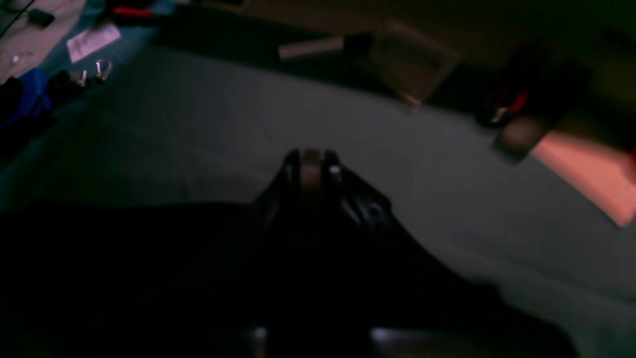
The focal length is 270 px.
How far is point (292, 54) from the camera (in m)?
0.400
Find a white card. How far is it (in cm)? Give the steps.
Location: (96, 38)
Opposite edges: (69, 52), (115, 27)
Apparent size = √((115 - 69)² + (52 - 27)²) = 52 px
True size ≈ 8.6 cm
Depth = focal length · true size / apparent size = 270 · 8.6 / 52 = 44.7 cm
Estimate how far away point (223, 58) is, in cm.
41.1
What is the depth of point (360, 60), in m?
0.389
